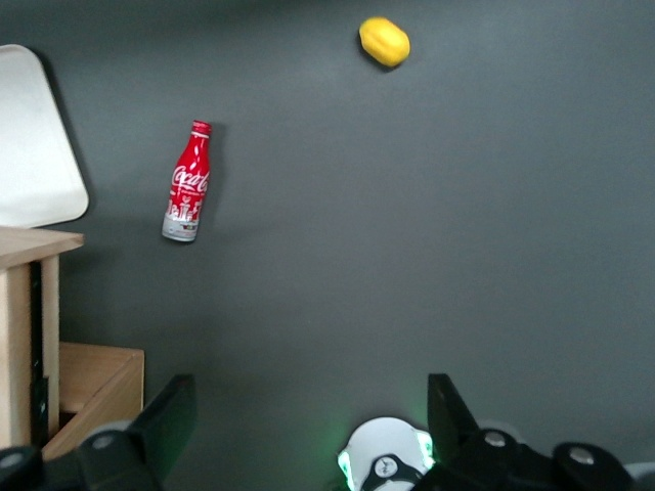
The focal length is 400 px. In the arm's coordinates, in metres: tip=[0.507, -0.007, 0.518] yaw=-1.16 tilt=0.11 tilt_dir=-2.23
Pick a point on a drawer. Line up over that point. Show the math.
Drawer: at (23, 297)
Going straight down, the gripper lands at: (311, 209)
Offset right in the image ~ -0.316 m
Offset up in the image ~ -0.054 m
Image right, in the arm's axes = (cos(yaw), sin(yaw)) = (cos(-1.16), sin(-1.16)) = (0.399, -0.917)
Image up, in the arm's axes = (-sin(yaw), cos(yaw)) = (0.917, 0.399)
Move = offset right * image right + offset up * image up = -0.316 * (0.399, -0.917) + (-0.054) * (0.917, 0.399) = (-0.176, 0.268) m
Target = tip + move = (0.507, -0.007) + (-0.176, 0.268) = (0.331, 0.261) m
Distance to move = sqrt((-0.176)**2 + 0.268**2) = 0.321 m
Lined up to begin with (within 0.02 m)? 0.321 >= 0.02, so no
